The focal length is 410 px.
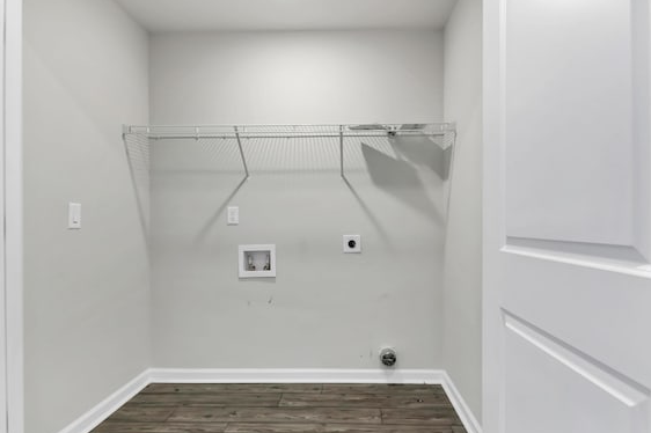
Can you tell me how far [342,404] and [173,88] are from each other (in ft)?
7.50

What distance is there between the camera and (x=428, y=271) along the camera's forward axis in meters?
2.69

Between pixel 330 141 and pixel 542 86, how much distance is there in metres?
1.96

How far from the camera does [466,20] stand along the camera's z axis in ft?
7.13

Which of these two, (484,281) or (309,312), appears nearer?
(484,281)

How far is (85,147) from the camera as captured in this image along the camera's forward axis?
210cm

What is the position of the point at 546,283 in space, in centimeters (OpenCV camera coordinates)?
(42, 13, 77)

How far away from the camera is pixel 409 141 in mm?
2668

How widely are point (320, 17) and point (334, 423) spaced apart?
236cm

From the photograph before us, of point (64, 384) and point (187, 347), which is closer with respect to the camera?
point (64, 384)

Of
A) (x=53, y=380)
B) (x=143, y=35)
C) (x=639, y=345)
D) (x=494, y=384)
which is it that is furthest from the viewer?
(x=143, y=35)

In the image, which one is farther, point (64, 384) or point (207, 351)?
point (207, 351)

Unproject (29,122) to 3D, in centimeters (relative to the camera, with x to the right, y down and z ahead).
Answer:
(-125, -40, 175)

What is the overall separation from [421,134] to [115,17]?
1.91m

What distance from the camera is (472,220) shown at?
6.81ft

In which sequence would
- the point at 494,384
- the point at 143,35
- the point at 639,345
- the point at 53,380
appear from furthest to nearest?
1. the point at 143,35
2. the point at 53,380
3. the point at 494,384
4. the point at 639,345

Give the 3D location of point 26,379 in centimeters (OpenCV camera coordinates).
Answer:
(-124, 67, 170)

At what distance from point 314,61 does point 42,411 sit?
240cm

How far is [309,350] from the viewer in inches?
107

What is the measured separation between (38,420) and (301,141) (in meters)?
1.98

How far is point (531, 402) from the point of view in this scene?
83cm

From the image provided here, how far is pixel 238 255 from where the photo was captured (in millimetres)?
2736

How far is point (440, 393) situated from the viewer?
2499mm
